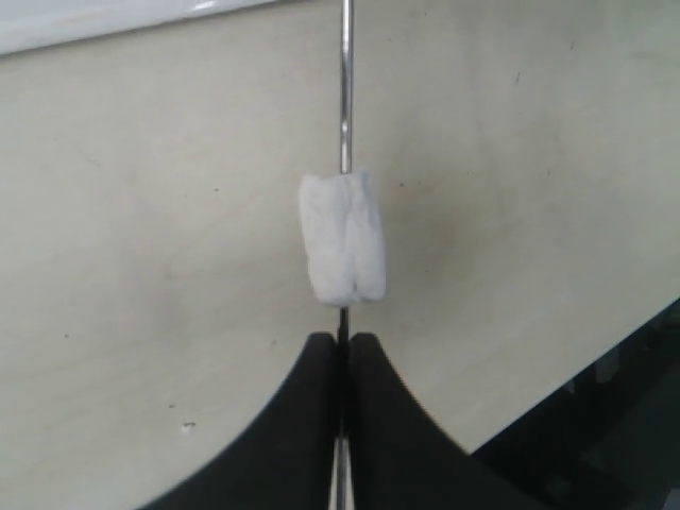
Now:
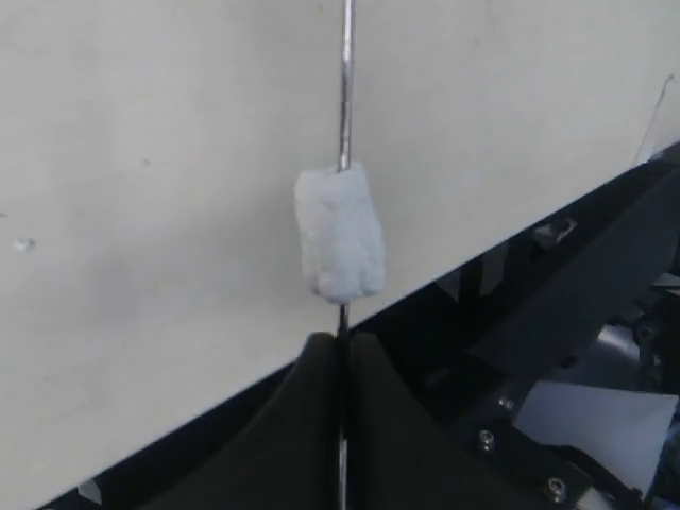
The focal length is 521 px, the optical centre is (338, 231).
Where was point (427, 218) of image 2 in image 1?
[527, 343]
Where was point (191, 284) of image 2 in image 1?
hidden
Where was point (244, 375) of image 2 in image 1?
out of view
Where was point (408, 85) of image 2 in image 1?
[492, 229]
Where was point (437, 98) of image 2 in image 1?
[522, 233]
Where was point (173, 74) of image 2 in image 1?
[292, 270]
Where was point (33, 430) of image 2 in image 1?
out of view
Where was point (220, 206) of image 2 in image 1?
hidden
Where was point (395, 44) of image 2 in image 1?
[476, 198]
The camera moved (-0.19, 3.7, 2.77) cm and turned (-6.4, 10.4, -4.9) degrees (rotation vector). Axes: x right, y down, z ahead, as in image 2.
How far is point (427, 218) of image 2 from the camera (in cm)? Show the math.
In image 1: (527, 343)
Lens distortion: small
With the camera's turn undone = (527, 343) rotated by (6.4, -10.4, 4.9) degrees = (416, 290)
Disparity in y = 290 − 218 = 72 px
Pixels from centre = 290 − 231 = 59 px
Depth = (focal length × move down − pixels from centre × move ahead) ÷ disparity = (521 × 3.7 − 59 × 2.77) ÷ 72 = (1927.7 − 163.43) ÷ 72 = 1764.27 ÷ 72 = 24.5 cm
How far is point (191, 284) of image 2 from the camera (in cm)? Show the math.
In image 1: hidden, so can't triangulate
Depth by eye ≈ 17.7 cm
